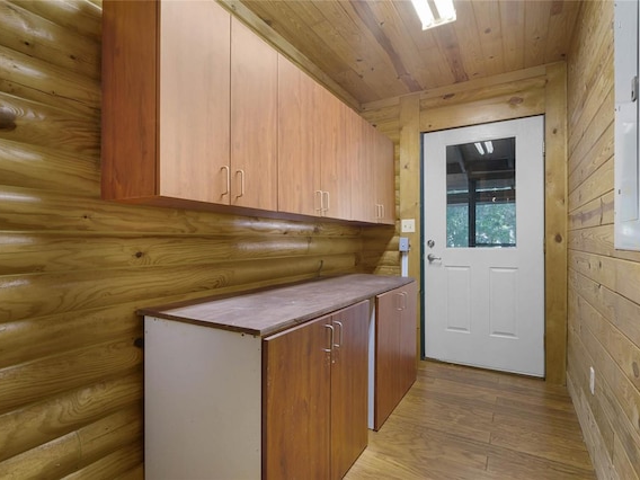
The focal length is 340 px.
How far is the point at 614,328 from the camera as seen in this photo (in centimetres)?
132

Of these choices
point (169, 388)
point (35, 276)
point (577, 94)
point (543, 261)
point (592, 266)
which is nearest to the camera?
point (35, 276)

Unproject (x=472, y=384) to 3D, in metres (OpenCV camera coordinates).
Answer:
(1.18, 1.12, 2.55)

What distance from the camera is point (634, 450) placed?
3.54 feet

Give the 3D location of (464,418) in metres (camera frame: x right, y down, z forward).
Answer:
(0.91, 1.12, 2.08)

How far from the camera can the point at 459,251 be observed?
114 inches

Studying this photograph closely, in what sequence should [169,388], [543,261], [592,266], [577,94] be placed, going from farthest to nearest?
[543,261]
[577,94]
[592,266]
[169,388]

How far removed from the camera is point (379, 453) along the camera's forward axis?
1.76 meters

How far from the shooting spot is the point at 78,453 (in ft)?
4.02

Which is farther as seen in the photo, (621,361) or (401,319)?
(401,319)

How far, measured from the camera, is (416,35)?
222 cm

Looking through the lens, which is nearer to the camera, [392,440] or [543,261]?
[392,440]

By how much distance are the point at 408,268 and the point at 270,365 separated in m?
2.21

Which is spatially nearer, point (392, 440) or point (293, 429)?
point (293, 429)

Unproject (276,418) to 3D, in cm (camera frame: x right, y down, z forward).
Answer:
(-15, 60, 114)

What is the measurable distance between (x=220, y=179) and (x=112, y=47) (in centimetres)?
60

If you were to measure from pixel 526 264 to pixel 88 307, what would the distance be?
288 cm

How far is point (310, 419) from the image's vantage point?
51.5 inches

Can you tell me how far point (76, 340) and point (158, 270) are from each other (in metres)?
0.39

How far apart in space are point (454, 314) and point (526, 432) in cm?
111

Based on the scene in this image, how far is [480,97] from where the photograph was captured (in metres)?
2.81

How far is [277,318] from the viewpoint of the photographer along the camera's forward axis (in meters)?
1.23

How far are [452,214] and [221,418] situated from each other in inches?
97.2
